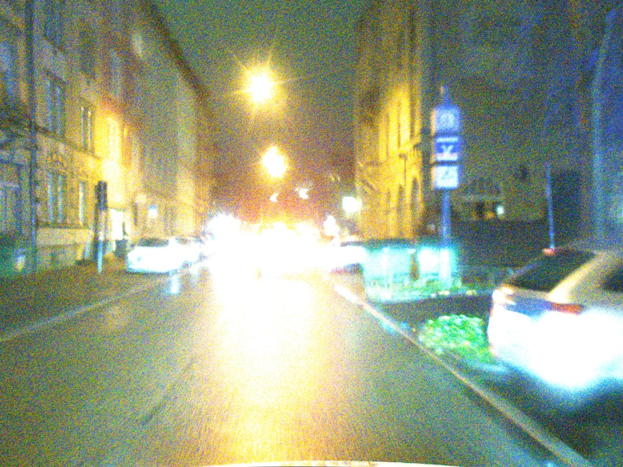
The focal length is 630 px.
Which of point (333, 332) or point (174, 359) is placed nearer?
point (174, 359)

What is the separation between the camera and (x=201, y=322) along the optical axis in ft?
36.3

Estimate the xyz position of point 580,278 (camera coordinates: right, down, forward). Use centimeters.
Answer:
(225, 36, 532)

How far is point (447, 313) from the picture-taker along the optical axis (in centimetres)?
902

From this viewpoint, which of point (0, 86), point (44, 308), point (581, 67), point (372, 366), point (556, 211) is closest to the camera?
point (372, 366)

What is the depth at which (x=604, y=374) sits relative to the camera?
17.1ft

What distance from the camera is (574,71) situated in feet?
26.4

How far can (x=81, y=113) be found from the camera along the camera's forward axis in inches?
1117

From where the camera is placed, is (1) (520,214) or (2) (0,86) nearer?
(2) (0,86)

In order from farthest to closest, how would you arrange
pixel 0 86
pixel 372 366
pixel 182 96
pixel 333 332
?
1. pixel 182 96
2. pixel 0 86
3. pixel 333 332
4. pixel 372 366

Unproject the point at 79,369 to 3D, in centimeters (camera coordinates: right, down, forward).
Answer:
(-273, 153, 734)

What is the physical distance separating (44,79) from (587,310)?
22711mm

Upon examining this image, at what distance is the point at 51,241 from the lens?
2409cm

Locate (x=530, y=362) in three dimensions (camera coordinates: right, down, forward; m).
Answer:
(1.99, 1.12, 5.76)

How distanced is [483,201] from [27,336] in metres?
20.5

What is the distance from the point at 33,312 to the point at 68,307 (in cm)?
87

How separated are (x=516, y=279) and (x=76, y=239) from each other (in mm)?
24491

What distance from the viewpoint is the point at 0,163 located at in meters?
20.1

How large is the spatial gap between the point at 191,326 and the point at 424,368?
4.66 m

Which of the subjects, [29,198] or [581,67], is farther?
[29,198]

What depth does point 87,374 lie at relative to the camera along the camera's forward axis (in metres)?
7.16

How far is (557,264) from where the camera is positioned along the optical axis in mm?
5696

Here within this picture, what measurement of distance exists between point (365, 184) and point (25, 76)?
21.8 m
